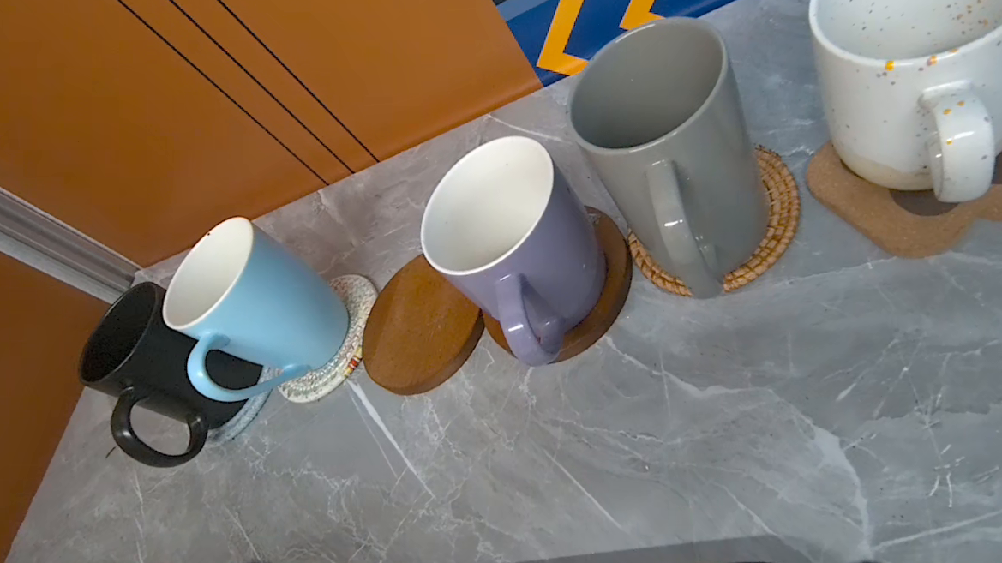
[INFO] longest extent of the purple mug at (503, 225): 0.115 metres.
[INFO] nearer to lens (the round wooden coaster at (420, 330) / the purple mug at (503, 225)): The purple mug.
